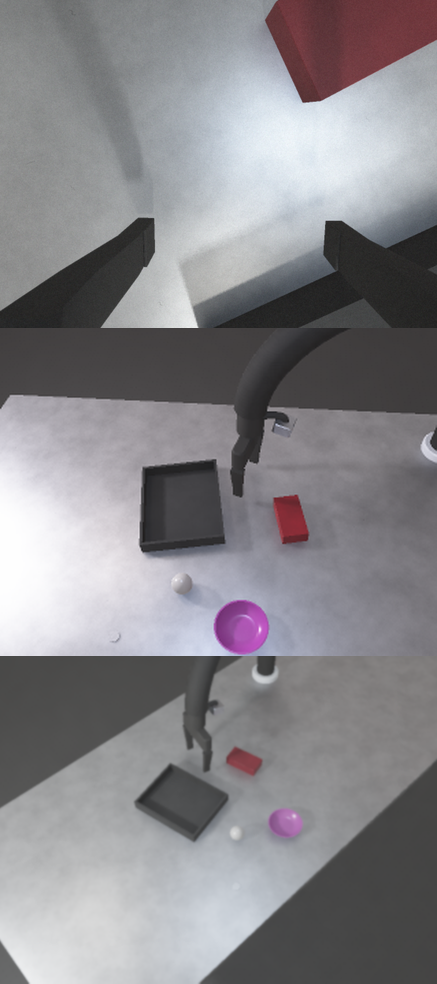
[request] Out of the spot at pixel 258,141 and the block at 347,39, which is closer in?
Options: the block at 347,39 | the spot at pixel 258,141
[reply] the block at 347,39
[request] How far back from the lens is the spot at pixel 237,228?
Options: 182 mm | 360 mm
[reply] 182 mm
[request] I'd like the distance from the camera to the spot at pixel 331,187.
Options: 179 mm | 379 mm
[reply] 179 mm
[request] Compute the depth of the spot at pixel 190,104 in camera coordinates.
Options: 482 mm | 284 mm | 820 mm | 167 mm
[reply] 167 mm
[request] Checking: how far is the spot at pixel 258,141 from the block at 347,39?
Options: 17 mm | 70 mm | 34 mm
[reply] 70 mm
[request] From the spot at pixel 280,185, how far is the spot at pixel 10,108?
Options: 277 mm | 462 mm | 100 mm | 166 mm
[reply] 166 mm
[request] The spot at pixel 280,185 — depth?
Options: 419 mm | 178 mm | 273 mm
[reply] 178 mm
